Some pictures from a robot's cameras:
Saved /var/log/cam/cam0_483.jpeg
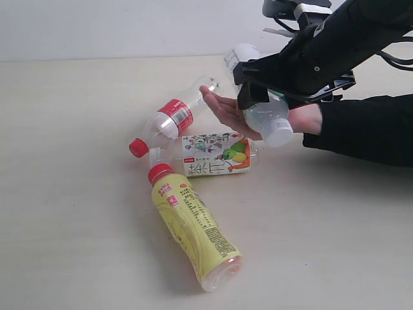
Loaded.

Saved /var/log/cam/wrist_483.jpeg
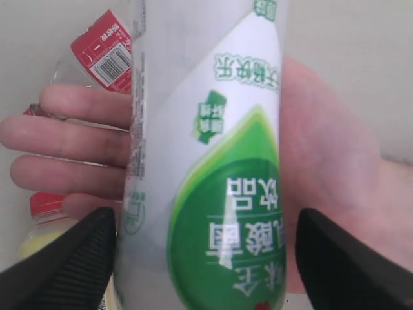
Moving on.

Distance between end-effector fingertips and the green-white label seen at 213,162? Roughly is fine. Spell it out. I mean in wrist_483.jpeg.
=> four centimetres
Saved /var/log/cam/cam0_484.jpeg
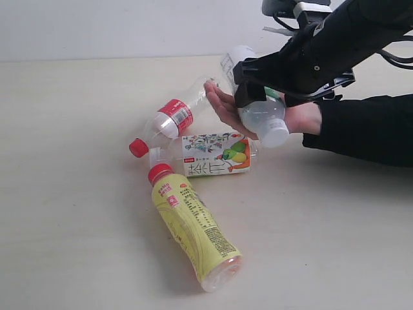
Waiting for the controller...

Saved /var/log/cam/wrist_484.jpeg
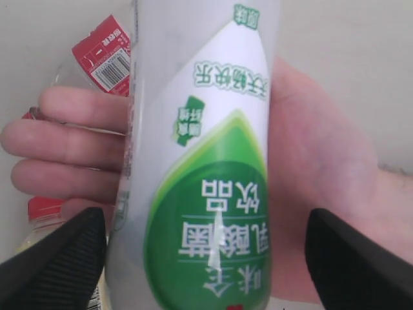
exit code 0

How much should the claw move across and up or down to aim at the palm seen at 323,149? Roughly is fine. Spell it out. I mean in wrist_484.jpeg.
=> right five centimetres, then up three centimetres
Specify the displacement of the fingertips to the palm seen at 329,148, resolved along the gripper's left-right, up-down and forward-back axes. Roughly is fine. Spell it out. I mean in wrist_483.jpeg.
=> right five centimetres, then up two centimetres, then forward three centimetres
